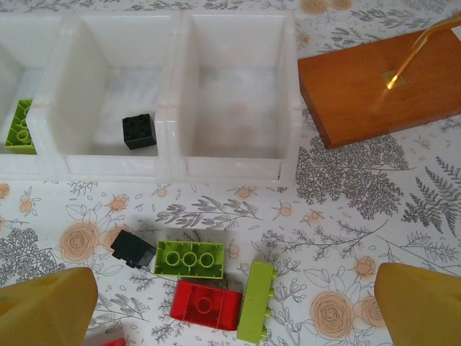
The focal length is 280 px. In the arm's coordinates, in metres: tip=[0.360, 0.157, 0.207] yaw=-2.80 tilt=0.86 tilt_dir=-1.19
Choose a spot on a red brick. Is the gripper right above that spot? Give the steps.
Red brick: at (205, 304)
Going straight down, the gripper lands at: (244, 292)
Offset right in the image ≈ -0.035 m
Offset up in the image ≈ -0.009 m
Image right, in the arm's axes = (cos(yaw), sin(yaw)) = (cos(-2.80), sin(-2.80)) = (-0.942, -0.335)
Image up, in the arm's axes = (-sin(yaw), cos(yaw)) = (0.335, -0.942)
Move = offset right × image right + offset up × image up = -0.035 × (-0.942, -0.335) + (-0.009) × (0.335, -0.942) = (0.030, 0.020) m
New position = tip + move = (0.360, 0.157) + (0.030, 0.020) = (0.390, 0.177) m
Length of the move = √(0.030² + 0.020²) = 0.036 m
Lined up (within 0.02 m)? 0.036 ≥ 0.02, so no
